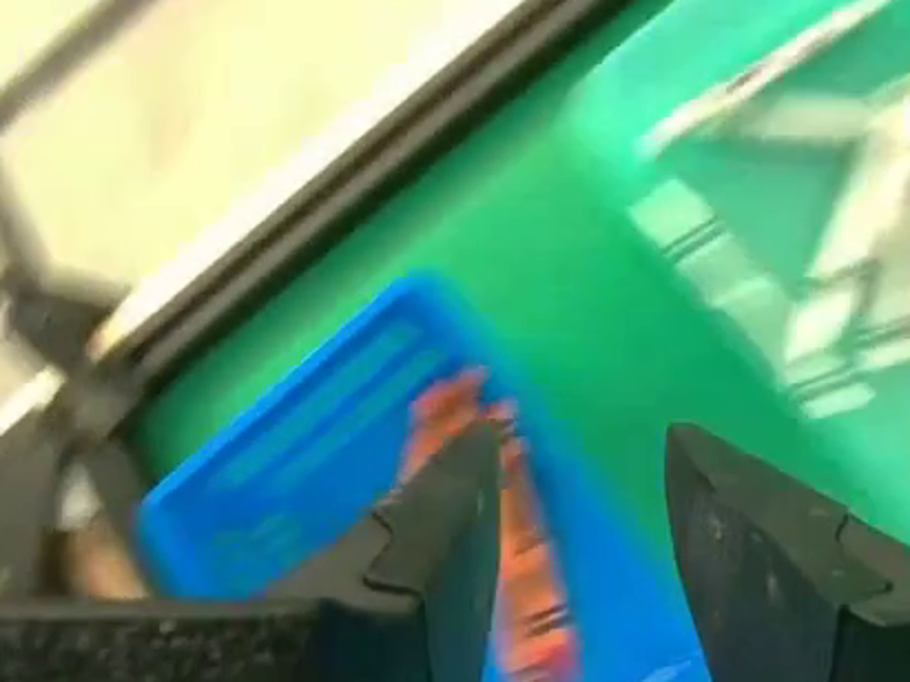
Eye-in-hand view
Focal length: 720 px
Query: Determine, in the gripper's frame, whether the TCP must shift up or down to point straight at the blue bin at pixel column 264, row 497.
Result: down
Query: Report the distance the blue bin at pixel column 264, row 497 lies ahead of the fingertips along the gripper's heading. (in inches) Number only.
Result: 4.6
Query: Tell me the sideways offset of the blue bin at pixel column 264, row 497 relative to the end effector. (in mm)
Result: left 99
